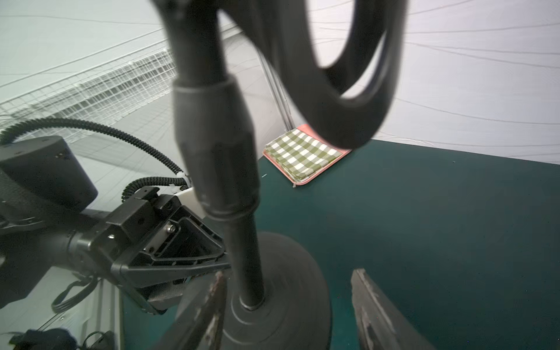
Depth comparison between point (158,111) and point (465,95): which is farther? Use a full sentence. From the camera's viewpoint, the farther of point (158,111) and point (465,95) is point (158,111).
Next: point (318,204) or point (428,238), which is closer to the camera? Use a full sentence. In this photo, of point (318,204) and point (428,238), the one closer to the camera is point (428,238).
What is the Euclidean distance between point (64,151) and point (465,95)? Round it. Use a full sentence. Taking depth into account, point (64,151) and point (465,95) are 60 centimetres apart.
